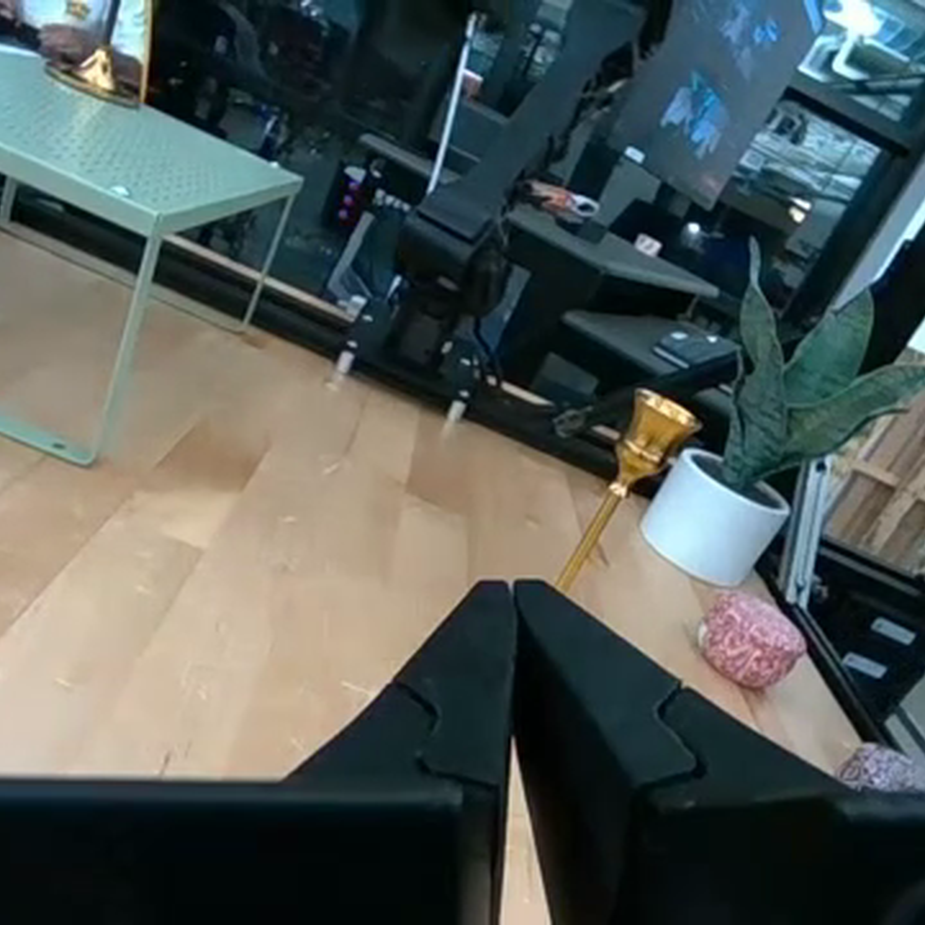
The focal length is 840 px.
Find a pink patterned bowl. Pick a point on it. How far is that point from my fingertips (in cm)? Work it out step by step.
Where the fingertips would meet: pixel (506, 617), depth ≈ 11.0 cm
Pink patterned bowl: pixel (748, 641), depth ≈ 51.8 cm
Ahead = object depth − fingertip depth = 51.8 − 11.0 = 40.8 cm
Right of the fingertips ≈ 19.0 cm
Down from the fingertips ≈ 8.7 cm
Distance = √(ahead² + right² + down²) = √(40.8² + 19.0² + 8.7²) = 45.8 cm
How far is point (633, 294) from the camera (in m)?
1.262
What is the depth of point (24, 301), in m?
0.570
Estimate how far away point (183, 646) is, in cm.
34.0
